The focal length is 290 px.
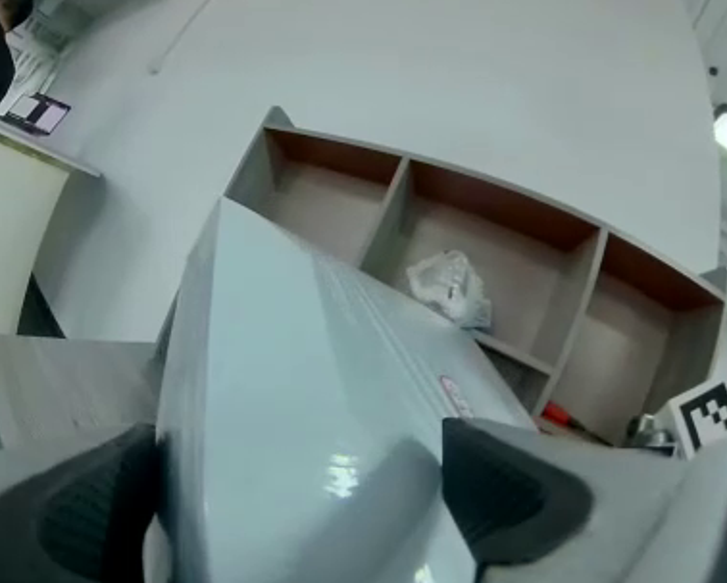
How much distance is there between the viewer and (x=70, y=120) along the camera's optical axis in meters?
1.180

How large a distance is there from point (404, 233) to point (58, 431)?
0.633 metres

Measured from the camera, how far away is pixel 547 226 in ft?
1.441

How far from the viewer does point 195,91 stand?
820 millimetres

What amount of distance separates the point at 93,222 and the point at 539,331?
58.17 inches

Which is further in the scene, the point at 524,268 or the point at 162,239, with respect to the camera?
the point at 162,239

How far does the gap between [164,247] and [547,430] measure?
963 mm

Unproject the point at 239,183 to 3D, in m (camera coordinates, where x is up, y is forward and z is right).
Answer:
(0.221, 0.529, -0.245)

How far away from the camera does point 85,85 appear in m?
1.232

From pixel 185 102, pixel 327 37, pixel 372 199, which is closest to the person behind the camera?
pixel 372 199

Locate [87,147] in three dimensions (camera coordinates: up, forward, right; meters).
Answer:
(0.777, 1.002, -1.402)

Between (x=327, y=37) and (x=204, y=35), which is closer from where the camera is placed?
(x=327, y=37)

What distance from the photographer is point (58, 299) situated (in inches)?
33.66

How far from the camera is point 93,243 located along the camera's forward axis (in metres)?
0.833

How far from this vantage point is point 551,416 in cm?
43.6

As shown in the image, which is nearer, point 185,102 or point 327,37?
point 327,37

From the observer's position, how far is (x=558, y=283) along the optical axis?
0.469 metres

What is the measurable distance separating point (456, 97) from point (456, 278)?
0.495m

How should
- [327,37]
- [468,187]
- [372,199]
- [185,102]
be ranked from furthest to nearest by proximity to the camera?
[185,102] > [327,37] > [372,199] > [468,187]

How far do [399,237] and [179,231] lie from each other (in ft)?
2.022

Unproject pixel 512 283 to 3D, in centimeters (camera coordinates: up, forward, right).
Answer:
(1.3, 50.0, 26.3)

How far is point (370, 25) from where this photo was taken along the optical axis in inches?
26.96

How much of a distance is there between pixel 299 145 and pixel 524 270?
19.23 inches
